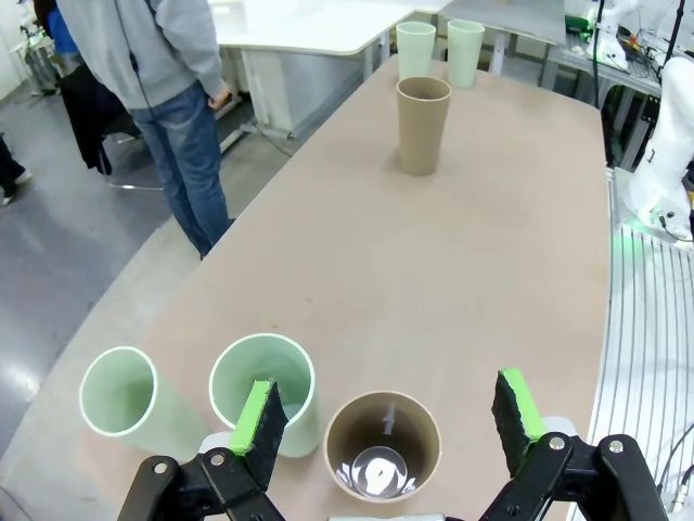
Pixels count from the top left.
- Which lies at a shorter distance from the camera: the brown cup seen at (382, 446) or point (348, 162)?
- the brown cup seen at (382, 446)
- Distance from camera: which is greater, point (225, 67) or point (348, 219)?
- point (225, 67)
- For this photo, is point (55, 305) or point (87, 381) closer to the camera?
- point (87, 381)
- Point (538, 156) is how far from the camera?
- approximately 71.3 cm
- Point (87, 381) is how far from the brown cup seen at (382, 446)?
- approximately 30.8 cm
